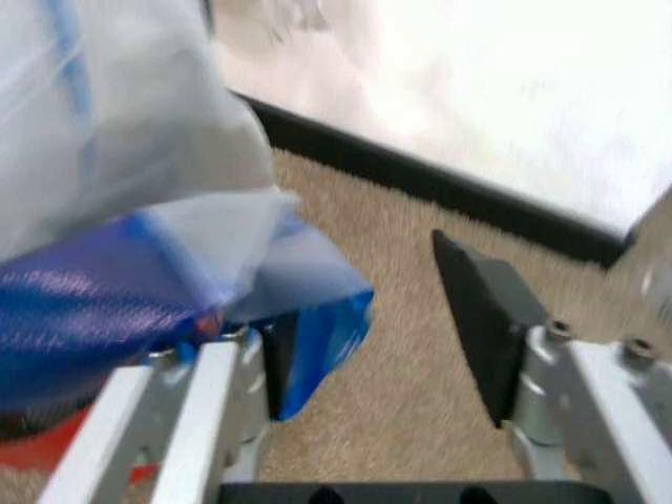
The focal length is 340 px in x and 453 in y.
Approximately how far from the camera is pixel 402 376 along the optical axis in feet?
1.171

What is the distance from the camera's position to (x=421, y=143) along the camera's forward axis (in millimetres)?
427

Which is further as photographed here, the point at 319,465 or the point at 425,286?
the point at 425,286

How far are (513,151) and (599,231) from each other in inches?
5.41

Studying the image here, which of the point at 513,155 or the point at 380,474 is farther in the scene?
the point at 513,155

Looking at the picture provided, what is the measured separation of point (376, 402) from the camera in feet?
1.118

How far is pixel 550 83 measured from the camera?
0.342m

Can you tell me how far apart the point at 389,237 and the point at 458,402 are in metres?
0.173

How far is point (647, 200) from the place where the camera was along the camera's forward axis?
379mm

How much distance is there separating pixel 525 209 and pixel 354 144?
227 mm

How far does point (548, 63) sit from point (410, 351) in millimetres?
258

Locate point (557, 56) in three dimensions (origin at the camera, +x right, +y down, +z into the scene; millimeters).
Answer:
(218, -143, 327)

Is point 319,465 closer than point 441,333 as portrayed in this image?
Yes

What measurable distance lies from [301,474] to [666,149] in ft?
1.429

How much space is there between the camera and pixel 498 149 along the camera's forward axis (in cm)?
40.0

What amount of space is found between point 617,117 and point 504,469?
287 mm

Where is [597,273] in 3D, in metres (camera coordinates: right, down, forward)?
(0.350, 0.021, 0.444)

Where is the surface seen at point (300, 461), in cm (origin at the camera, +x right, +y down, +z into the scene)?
(-2.9, 14.3, 31.0)

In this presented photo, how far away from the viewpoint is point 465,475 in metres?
0.326

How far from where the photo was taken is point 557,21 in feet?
1.024

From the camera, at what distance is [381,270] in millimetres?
422
